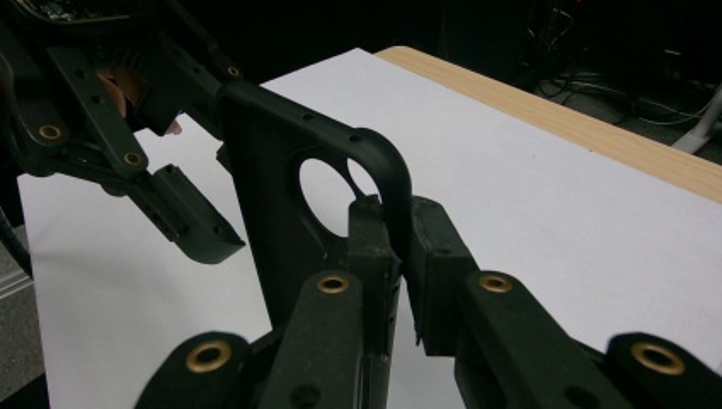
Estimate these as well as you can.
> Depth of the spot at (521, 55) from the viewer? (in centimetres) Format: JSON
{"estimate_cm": 156.8}
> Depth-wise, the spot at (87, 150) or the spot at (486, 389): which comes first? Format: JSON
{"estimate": "spot at (486, 389)"}
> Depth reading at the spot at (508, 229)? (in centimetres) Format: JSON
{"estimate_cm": 31.9}
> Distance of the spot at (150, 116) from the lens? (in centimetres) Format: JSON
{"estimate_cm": 17.1}
